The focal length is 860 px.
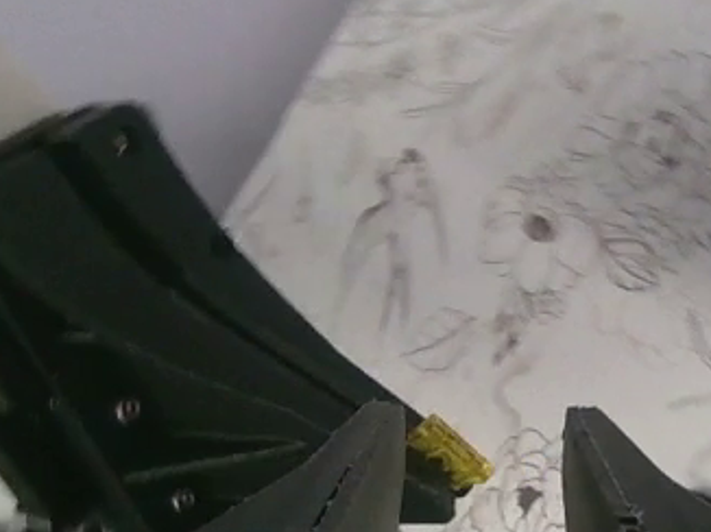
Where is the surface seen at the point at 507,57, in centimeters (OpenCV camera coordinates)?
(10.0, -13.7, 56.4)

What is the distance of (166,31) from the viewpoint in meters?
0.721

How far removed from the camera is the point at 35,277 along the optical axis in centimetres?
19.0

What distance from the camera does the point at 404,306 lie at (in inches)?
21.86

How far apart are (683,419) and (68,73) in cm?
54.2

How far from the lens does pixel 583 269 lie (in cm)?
45.3

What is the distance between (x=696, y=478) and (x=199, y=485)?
0.238 metres

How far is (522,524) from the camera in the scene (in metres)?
0.426

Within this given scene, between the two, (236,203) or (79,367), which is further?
(236,203)

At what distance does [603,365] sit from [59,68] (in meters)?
0.492

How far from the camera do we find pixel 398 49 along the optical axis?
66.6 cm

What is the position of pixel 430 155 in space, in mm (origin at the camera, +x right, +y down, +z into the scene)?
(52, -75, 590)

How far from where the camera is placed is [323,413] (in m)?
0.200

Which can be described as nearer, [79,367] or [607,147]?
[79,367]

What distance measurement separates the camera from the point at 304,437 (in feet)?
0.662

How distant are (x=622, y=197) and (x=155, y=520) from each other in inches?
12.47

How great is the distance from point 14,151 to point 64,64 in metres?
0.540

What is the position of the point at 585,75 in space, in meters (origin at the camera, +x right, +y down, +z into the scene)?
(0.137, -0.114, 0.502)

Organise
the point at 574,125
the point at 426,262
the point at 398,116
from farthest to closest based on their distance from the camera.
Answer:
the point at 398,116 → the point at 426,262 → the point at 574,125

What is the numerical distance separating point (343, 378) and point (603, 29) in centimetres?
37.5

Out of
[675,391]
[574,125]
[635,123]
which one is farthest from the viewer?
[574,125]

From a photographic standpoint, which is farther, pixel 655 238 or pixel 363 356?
pixel 363 356

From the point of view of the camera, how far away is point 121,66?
72.1 cm
